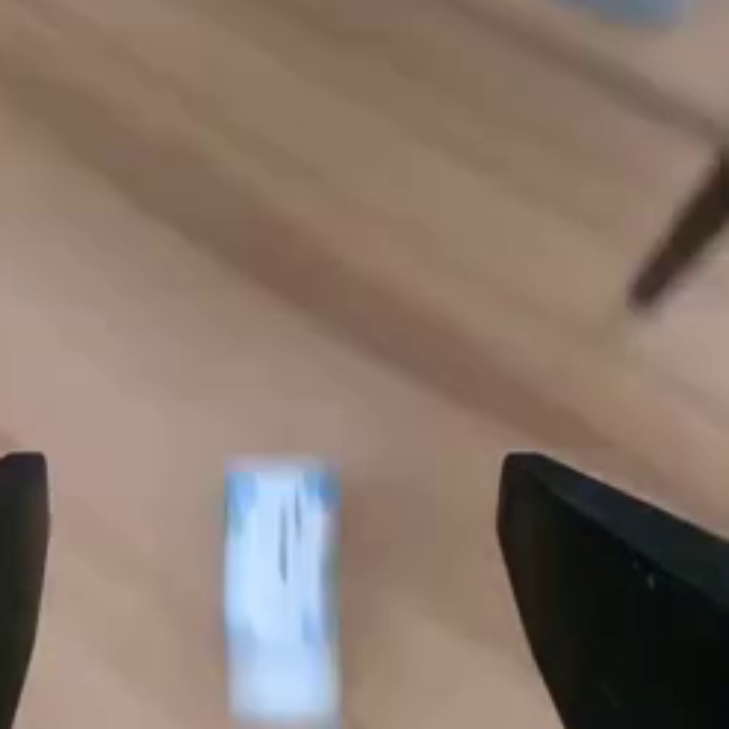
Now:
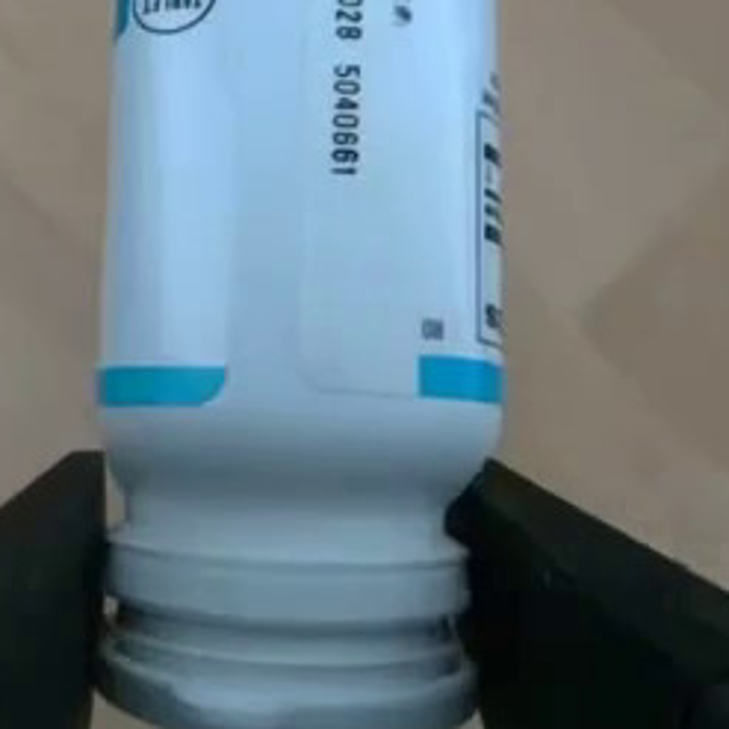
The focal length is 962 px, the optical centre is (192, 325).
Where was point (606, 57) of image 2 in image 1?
[327, 412]
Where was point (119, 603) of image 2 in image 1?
moved
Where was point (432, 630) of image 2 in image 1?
moved
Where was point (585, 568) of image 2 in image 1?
on the gripper
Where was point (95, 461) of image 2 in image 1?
on the gripper
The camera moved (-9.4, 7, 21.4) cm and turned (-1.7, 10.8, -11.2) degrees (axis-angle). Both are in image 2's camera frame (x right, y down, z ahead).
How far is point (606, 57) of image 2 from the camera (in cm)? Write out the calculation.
Same point in image 1: (327, 412)
Lens distortion: small
Corrected for the turn = (327, 412) rotated by (1.7, -10.8, 11.2) degrees = (129, 390)
Shift in x = 129 - 606 = -477 px
Pixels from centre = 129 - 192 = -63 px
Depth = (focal length × move right - pixels from centre × move ahead) / shift = (962 × (-9.4) - (-63) × 21.4) / (-477) = (-9042.8 - (-1348.2)) / (-477) = -7694.6 / (-477) = 16.1 cm
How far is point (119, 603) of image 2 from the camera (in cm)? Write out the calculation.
Same point in image 1: it moved, so can't triangulate
Depth by eye ≈ 8.9 cm
